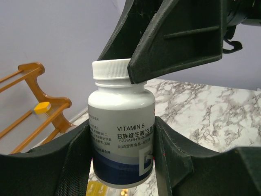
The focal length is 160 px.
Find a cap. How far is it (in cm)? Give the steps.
Location: (111, 69)
Endpoints: (110, 59), (112, 79)
Size in the image = √((112 - 110)² + (79 - 59)²) = 20 px
True size ≈ 1.2 cm
Distance = focal length × true size / size in the image = 160 × 1.2 / 20 = 9.6 cm
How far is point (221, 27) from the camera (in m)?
0.114
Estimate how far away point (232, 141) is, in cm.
46.4
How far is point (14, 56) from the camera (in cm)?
53.5
